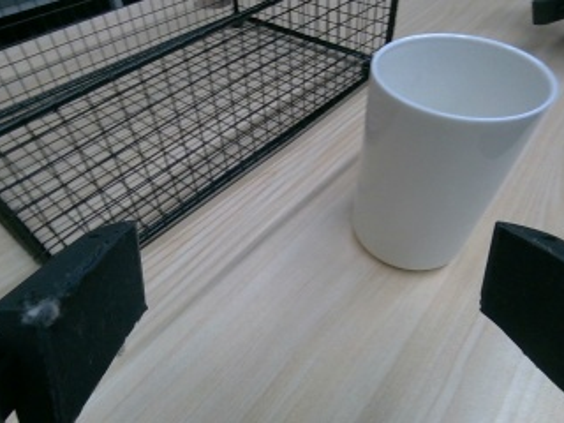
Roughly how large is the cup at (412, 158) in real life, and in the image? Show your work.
Actual span: about 11.5 cm
Edge pixels: (360, 241), (489, 39)
Span in the image = sqrt((489 - 360)^2 + (241 - 39)^2) = 240 px
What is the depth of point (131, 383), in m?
0.172
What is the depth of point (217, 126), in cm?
30.4
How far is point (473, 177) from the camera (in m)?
0.152
